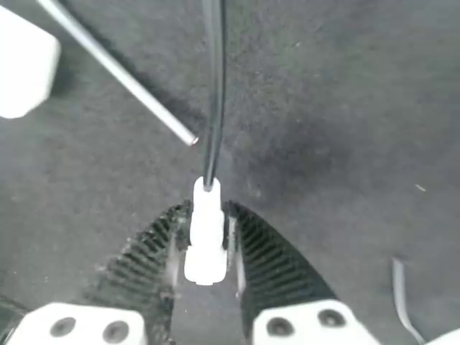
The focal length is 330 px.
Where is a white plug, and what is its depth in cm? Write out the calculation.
Location: (206, 241)
Edges: (203, 284), (213, 180)
Apparent size = √((213 − 203)² + (284 − 180)²) = 104 px
True size ≈ 4.1 cm
Distance from the camera = focal length × true size / apparent size = 330 × 4.1 / 104 = 13.0 cm
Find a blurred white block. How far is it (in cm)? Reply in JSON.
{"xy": [20, 64], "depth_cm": 11.5}
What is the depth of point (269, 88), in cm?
12.3
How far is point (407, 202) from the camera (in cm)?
14.9
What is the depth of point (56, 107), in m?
0.14
